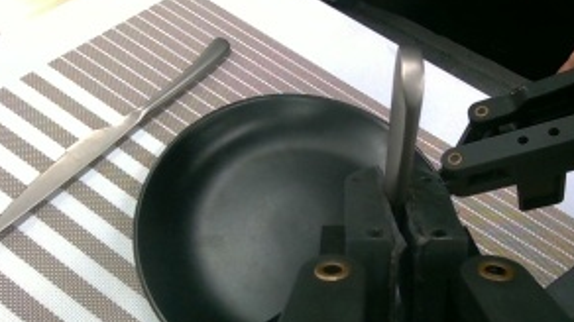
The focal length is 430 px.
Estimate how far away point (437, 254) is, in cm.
7.7
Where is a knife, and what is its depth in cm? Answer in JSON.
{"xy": [103, 138], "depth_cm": 30.4}
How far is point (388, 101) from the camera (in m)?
0.391
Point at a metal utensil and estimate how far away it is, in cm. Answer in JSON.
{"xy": [405, 108], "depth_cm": 8.1}
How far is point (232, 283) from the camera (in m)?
0.265
